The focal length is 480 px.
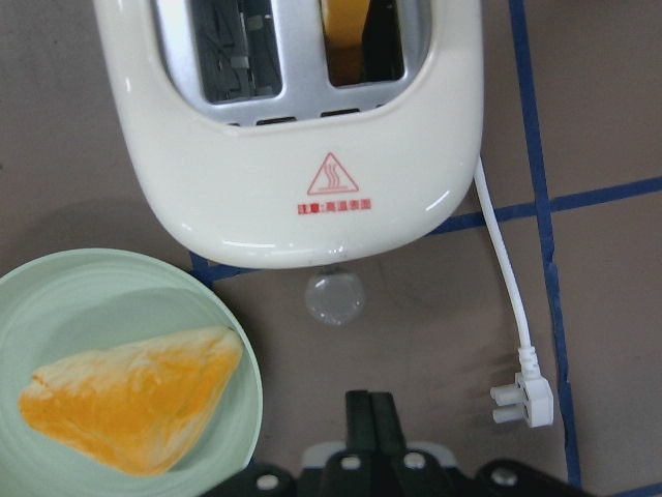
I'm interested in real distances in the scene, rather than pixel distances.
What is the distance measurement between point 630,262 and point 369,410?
0.286 meters

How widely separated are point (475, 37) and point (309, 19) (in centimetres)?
5.7

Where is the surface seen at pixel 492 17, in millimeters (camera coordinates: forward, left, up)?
(312, -102, 149)

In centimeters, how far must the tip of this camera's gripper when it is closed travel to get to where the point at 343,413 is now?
19.1

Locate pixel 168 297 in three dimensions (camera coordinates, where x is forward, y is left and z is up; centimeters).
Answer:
(31.8, 11.3, -3.5)

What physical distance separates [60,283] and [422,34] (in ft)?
0.891

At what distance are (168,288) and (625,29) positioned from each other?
35.1 centimetres

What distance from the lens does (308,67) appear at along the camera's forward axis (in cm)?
16.5

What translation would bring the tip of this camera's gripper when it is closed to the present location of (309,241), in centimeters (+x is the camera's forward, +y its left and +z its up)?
(0.8, 2.0, 6.1)

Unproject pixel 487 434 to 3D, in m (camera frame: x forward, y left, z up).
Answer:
(0.352, -0.111, -0.139)

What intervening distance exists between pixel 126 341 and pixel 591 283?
1.069ft

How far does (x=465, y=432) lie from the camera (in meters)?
0.350

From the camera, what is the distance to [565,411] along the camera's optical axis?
1.164 feet

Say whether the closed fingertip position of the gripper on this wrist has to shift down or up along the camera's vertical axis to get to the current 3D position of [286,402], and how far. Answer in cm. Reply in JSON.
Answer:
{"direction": "down", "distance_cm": 5.0}

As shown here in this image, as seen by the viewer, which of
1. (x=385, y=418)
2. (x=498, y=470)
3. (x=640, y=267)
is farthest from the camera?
(x=640, y=267)

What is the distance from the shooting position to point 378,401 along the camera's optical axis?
5.90 inches

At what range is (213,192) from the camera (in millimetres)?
163

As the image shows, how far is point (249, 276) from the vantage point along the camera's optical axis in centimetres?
32.3

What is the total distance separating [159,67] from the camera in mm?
156

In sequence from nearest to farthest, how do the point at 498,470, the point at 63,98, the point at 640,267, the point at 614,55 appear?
1. the point at 498,470
2. the point at 63,98
3. the point at 614,55
4. the point at 640,267

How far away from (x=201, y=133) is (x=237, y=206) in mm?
27

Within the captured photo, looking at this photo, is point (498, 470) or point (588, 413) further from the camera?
point (588, 413)

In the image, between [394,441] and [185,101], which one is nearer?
[394,441]

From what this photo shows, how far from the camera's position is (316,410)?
1.113 feet

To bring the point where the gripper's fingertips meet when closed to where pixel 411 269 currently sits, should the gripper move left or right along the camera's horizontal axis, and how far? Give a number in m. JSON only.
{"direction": "right", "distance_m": 0.040}

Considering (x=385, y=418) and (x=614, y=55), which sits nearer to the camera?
(x=385, y=418)

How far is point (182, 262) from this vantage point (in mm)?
319
